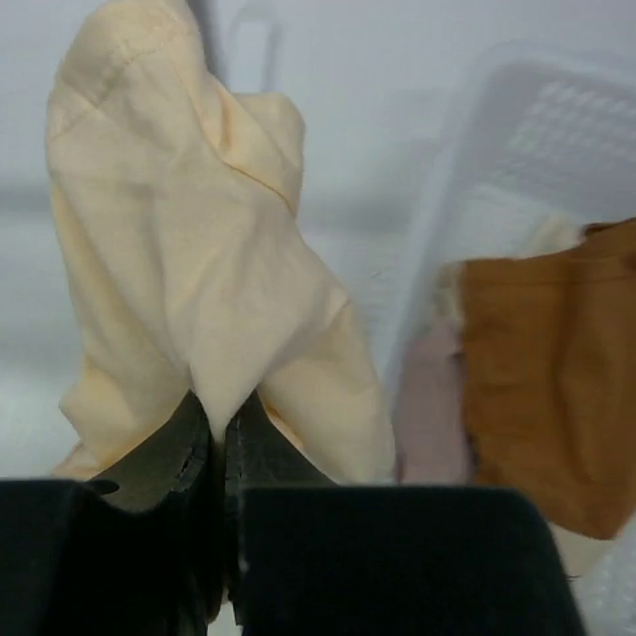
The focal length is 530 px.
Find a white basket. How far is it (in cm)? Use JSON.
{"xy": [557, 131], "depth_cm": 34.7}
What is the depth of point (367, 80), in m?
0.436
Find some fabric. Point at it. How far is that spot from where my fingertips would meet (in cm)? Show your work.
Where the fingertips would meet: pixel (225, 389), depth: about 14.9 cm
Fabric: pixel (563, 341), depth: about 32.3 cm
Ahead = object depth - fingertip depth = 32.3 - 14.9 = 17.4 cm
Right of the fingertips: about 20.4 cm
Down from the fingertips: about -0.7 cm
Total distance = sqrt(ahead^2 + right^2 + down^2) = sqrt(17.4^2 + 20.4^2 + (-0.7)^2) = 26.8 cm
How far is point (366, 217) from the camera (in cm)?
40.2
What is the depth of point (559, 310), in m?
0.324
